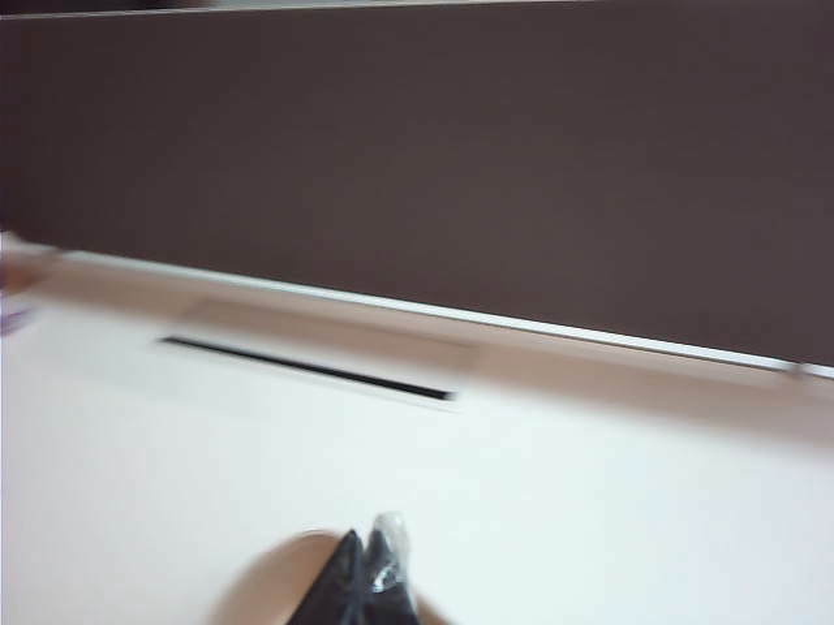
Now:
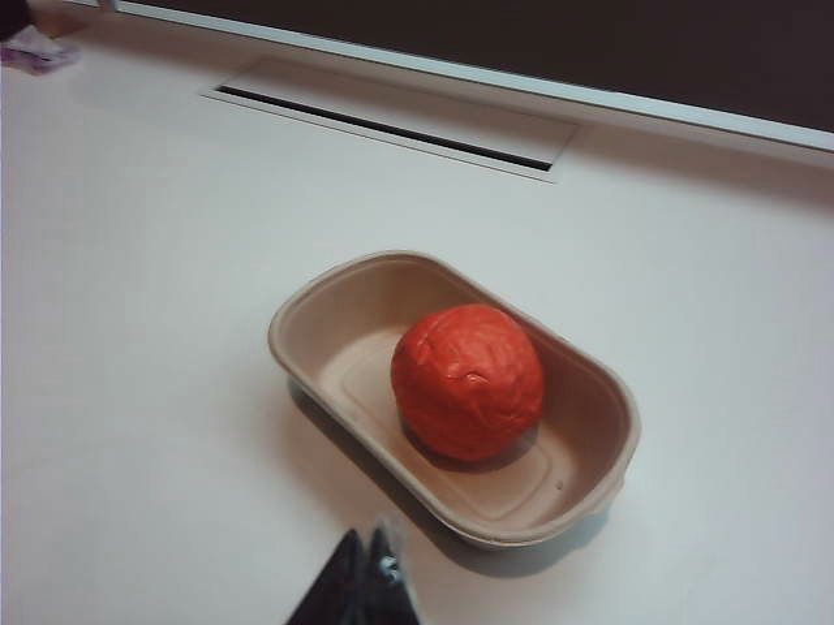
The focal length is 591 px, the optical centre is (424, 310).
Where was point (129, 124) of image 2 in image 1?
[82, 389]
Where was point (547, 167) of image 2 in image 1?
[451, 396]
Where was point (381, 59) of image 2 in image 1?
[306, 293]
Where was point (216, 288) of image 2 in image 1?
[159, 570]
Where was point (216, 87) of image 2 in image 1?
[161, 338]
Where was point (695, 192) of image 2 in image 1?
[571, 410]
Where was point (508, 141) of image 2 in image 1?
[416, 370]
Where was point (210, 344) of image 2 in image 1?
out of view
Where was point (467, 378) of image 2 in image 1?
out of view
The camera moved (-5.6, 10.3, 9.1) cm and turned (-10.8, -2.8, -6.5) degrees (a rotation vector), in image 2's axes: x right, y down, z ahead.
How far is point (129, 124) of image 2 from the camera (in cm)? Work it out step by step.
Same point in image 1: (82, 389)
Lens distortion: small
With the camera's turn undone = (82, 389) rotated by (10.8, 2.8, 6.5) degrees = (120, 240)
Shift in y = 240 - 124 = 116 px
Pixels from centre = 240 - 310 = -70 px
Depth = (focal length * move down - pixels from centre * move ahead) / shift = (591 * 10.3 - (-70) * 9.1) / 116 = (6087.3 - (-637)) / 116 = 6724.3 / 116 = 58.0 cm
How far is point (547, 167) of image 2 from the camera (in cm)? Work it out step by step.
Same point in image 1: (451, 396)
Lens distortion: small
With the camera's turn undone = (451, 396) rotated by (10.8, 2.8, 6.5) degrees = (476, 288)
Shift in y = 288 - 167 = 121 px
Pixels from centre = 288 - 310 = -22 px
Depth = (focal length * move down - pixels from centre * move ahead) / shift = (591 * 10.3 - (-22) * 9.1) / 121 = (6087.3 - (-200.2)) / 121 = 6287.5 / 121 = 52.0 cm
